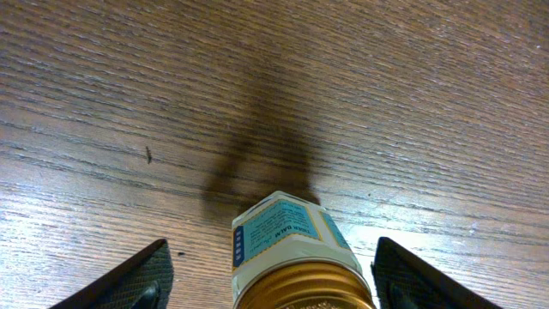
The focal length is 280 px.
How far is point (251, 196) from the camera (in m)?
0.115
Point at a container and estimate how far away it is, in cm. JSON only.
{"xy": [296, 266], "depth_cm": 7.7}
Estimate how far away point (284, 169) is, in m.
0.114
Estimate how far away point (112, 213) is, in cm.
11.0
